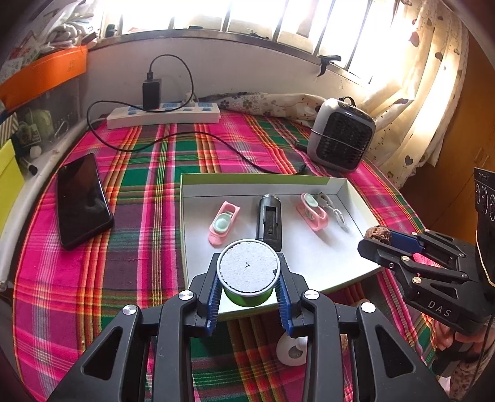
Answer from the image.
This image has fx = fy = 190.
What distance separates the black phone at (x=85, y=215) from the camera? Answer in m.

0.158 m.

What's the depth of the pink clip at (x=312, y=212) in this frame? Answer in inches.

8.8 in.

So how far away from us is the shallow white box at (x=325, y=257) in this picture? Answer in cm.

20.4 cm.

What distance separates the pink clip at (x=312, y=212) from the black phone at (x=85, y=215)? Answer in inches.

10.7 in.

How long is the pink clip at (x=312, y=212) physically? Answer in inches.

1.9 in.

